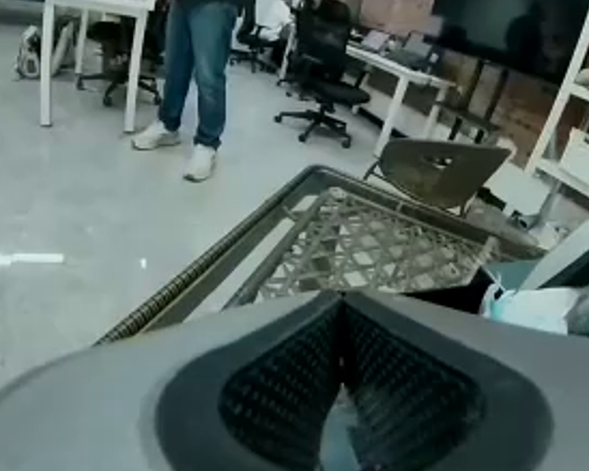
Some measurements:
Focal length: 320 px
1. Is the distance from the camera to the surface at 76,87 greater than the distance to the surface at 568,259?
yes
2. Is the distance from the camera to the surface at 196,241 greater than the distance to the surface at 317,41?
no
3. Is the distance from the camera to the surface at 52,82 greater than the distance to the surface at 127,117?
yes
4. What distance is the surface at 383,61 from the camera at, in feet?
7.6 ft
